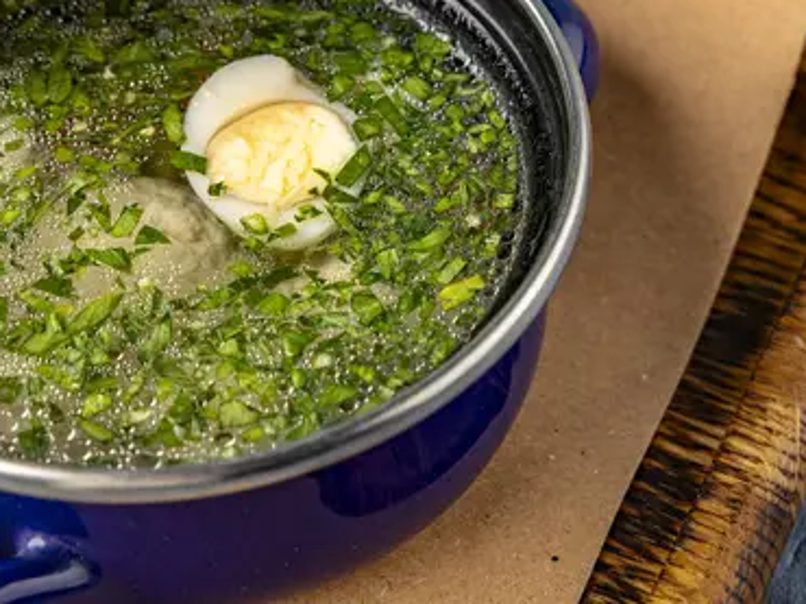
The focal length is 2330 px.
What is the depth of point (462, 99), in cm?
40.2
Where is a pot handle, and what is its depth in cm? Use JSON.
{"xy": [569, 27], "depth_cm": 40.3}
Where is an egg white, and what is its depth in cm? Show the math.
Position in the image: (231, 107)
Edge pixels: (238, 59), (275, 247)
Apparent size = √((275 - 238)² + (247 - 59)²) = 192 px
Real size ≈ 3.2 cm
Distance = focal length × real size / apparent size = 2330 × 3.2 / 192 = 38.8 cm
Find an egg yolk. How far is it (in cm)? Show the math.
Position in the image: (279, 153)
Edge pixels: (205, 171), (351, 136)
Apparent size = √((351 - 205)² + (171 - 136)²) = 150 px
Real size ≈ 2.5 cm
Distance = focal length × real size / apparent size = 2330 × 2.5 / 150 = 38.8 cm
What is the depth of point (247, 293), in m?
0.37
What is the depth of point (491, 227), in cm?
38.0
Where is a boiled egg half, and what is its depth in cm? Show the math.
Position in the image: (266, 151)
Edge pixels: (238, 62), (299, 247)
Apparent size = √((299 - 238)² + (247 - 62)²) = 195 px
Real size ≈ 3.2 cm
Distance = focal length × real size / apparent size = 2330 × 3.2 / 195 = 38.2 cm
